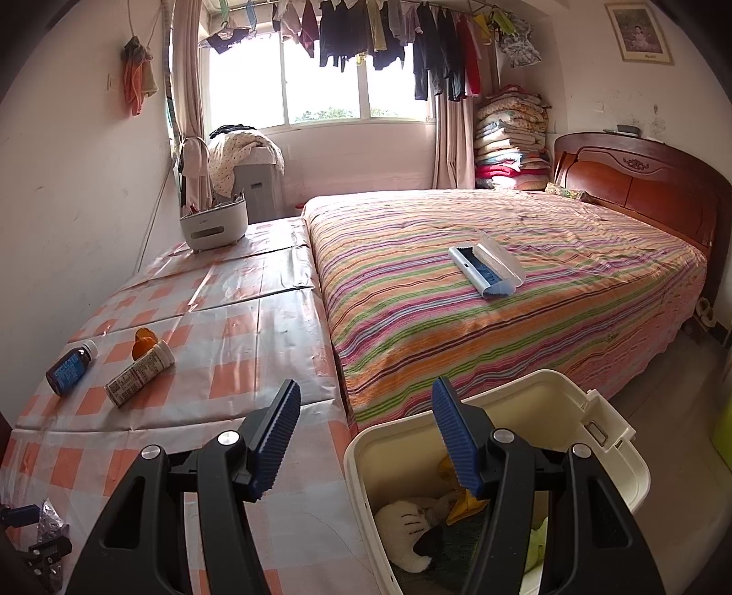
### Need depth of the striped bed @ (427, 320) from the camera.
12.7 inches.

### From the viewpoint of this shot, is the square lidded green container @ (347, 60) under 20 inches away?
Not in the image.

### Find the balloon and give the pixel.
Balloon not found.

